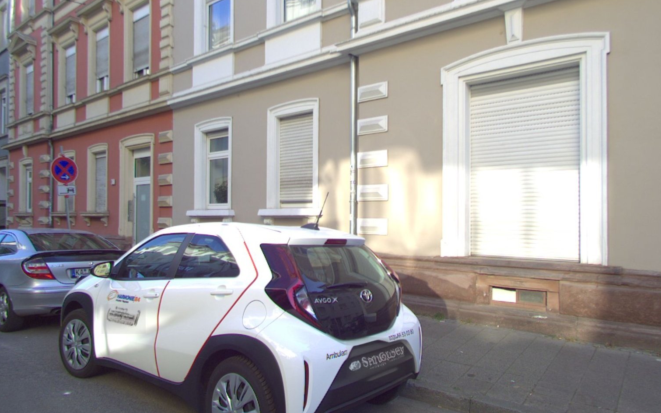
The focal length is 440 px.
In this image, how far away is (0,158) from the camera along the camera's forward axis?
1791cm

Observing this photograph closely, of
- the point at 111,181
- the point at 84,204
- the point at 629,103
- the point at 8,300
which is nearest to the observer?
the point at 629,103

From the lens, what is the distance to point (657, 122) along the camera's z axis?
496 centimetres

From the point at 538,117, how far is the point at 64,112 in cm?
1460

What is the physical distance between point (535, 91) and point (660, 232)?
7.30 ft

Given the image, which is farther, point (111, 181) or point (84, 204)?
point (84, 204)

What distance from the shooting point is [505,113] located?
6153mm

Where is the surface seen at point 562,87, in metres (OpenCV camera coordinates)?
(2.97, -1.48, 5.75)

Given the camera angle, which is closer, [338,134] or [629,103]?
[629,103]

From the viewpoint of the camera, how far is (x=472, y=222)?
20.9ft

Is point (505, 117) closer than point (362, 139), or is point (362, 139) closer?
point (505, 117)

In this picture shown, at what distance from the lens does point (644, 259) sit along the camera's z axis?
499 centimetres

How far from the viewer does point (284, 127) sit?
8.76 metres

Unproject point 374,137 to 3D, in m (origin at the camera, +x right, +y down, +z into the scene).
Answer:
(0.70, -1.07, 7.04)

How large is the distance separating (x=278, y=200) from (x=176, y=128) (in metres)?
3.81

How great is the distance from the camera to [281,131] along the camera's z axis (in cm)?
877

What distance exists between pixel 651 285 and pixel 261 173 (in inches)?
253

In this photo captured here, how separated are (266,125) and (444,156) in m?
3.90

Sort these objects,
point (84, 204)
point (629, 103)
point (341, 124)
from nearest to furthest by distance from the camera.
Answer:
point (629, 103) < point (341, 124) < point (84, 204)

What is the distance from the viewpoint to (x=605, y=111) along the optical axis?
5235 millimetres

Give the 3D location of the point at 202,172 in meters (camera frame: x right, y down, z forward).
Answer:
(-3.00, -0.79, 10.10)

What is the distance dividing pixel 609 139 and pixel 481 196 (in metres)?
1.67

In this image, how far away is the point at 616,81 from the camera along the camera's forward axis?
516 centimetres
